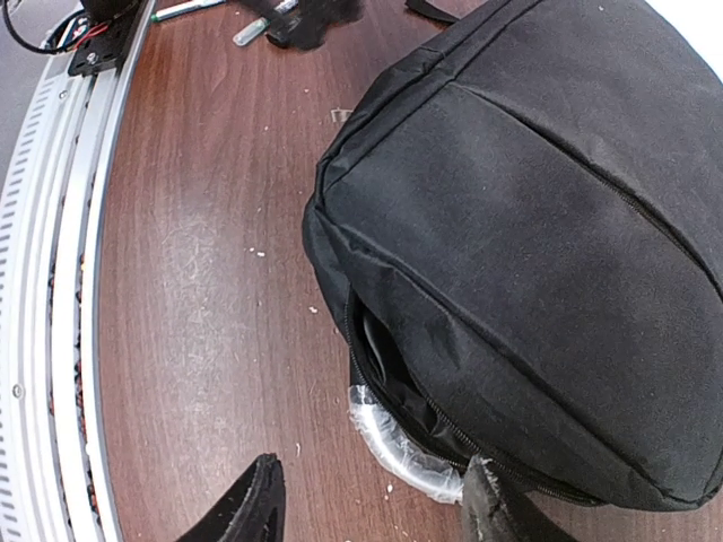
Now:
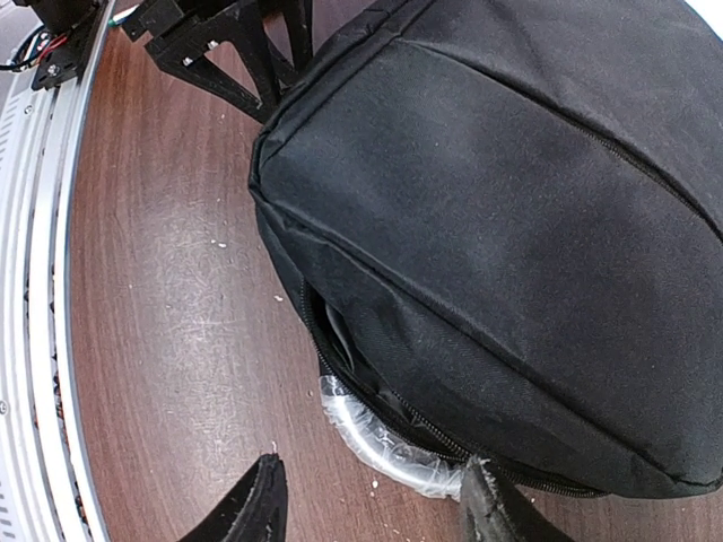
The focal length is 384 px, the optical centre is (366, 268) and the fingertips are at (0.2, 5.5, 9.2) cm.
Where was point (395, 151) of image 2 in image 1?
[448, 191]
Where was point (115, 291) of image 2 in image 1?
[148, 288]
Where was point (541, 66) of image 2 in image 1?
[578, 124]
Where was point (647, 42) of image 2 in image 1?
[670, 104]
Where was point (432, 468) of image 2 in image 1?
[445, 475]
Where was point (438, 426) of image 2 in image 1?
[468, 434]
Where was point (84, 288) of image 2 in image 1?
[115, 281]
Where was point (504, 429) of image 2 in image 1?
[528, 439]
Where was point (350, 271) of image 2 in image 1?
[410, 293]
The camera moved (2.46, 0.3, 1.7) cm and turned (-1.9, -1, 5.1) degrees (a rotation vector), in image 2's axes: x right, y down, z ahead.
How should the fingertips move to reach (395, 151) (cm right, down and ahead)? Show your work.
Match in image 1: (448, 191)
Lens distortion: small
With the camera's turn undone = (448, 191) rotated by (1.9, 1, -5.1) degrees = (448, 170)
Parallax in x = 448 − 395 = 53 px
Pixels from centre = 448 − 366 = 82 px
Depth = (focal length × move right − pixels from centre × move ahead) / parallax = (384 × 2.46 − 82 × 1.7) / 53 = (944.64 − 139.4) / 53 = 805.24 / 53 = 15.2 cm
Right of the camera ≈ 1.2 cm
Down from the camera ≈ -4.8 cm
From the fingertips = (right, down, depth) − fingertips = (1.2, -4.8, 15.2) − (0.2, 5.5, 9.2) = (1.0, -10.3, 6.0) cm
Would closing now pinch that exact spot? no
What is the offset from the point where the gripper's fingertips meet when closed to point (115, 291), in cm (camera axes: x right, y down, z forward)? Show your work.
Match in image 1: (148, 288)
Lens distortion: too large to triangulate
Depth ≈ 21.7 cm
Right of the camera ≈ -16.7 cm
Down from the camera ≈ 1.5 cm
From the fingertips = (right, down, depth) − fingertips = (-16.7, 1.5, 21.7) − (0.2, 5.5, 9.2) = (-16.9, -4.0, 12.5) cm
Would closing now pinch that exact spot? no
